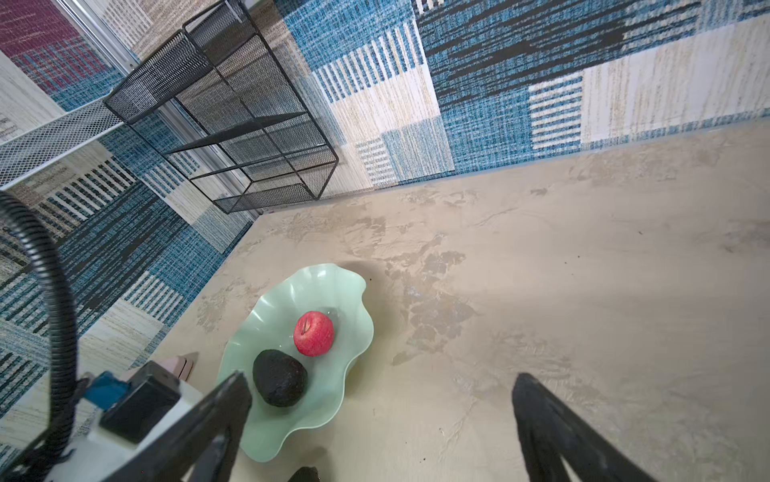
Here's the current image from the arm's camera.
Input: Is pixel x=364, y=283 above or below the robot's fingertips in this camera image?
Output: Above.
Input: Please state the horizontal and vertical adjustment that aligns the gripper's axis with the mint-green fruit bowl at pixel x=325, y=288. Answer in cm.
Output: Left by 8.2 cm, down by 16.6 cm.
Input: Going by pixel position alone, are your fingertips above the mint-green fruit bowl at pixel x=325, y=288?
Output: No.
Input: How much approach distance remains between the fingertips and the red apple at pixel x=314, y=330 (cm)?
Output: 20.5 cm.
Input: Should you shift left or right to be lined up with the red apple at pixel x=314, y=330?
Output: Left.
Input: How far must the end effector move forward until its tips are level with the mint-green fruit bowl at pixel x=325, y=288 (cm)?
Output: 27.9 cm.
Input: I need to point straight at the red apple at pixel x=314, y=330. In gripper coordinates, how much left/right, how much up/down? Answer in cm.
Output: Left by 8.4 cm, down by 17.3 cm.
